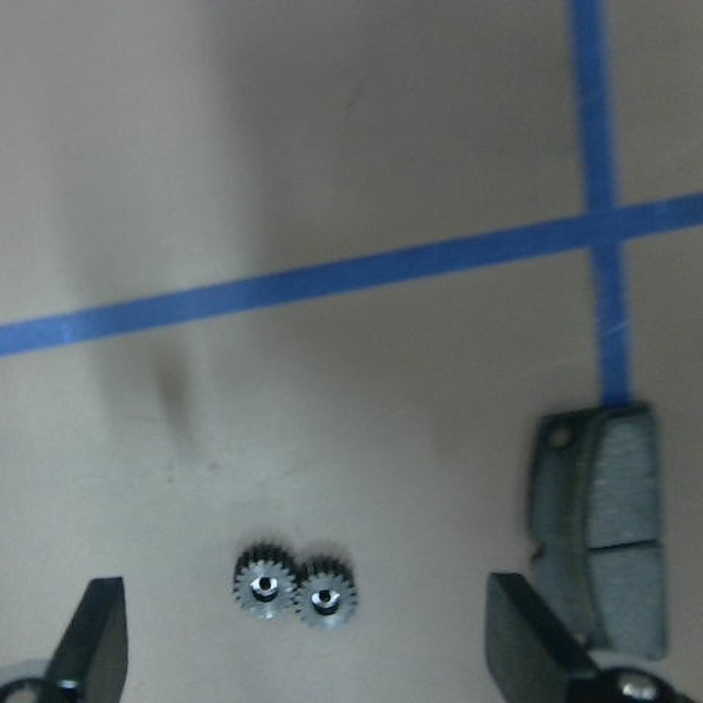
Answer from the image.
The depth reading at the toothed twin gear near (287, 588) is 22.4cm.
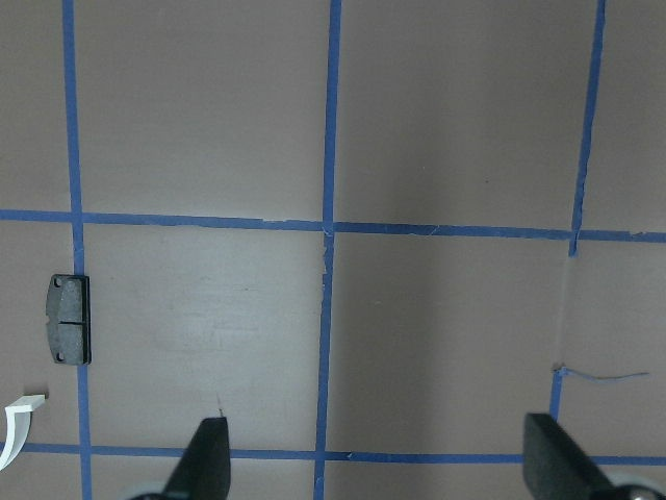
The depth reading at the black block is 47.0cm.
